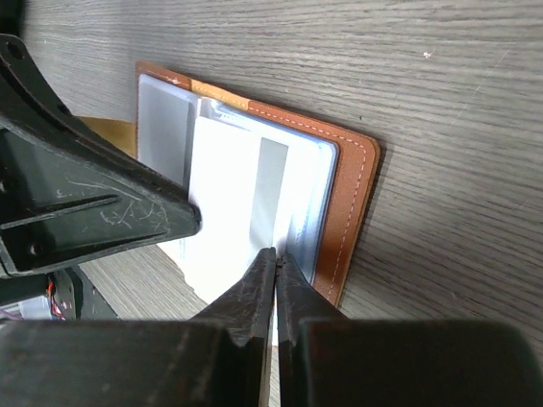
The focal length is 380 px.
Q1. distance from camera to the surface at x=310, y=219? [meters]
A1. 0.13 metres

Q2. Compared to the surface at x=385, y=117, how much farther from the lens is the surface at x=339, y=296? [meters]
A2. 0.02 metres

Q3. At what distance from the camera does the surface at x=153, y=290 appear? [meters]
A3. 0.27 metres

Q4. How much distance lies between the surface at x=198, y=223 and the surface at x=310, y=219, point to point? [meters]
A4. 0.06 metres

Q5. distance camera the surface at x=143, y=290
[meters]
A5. 0.28 metres

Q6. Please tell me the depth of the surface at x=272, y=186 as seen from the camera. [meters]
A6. 0.14 metres

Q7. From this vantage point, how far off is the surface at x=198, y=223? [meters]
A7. 0.17 metres

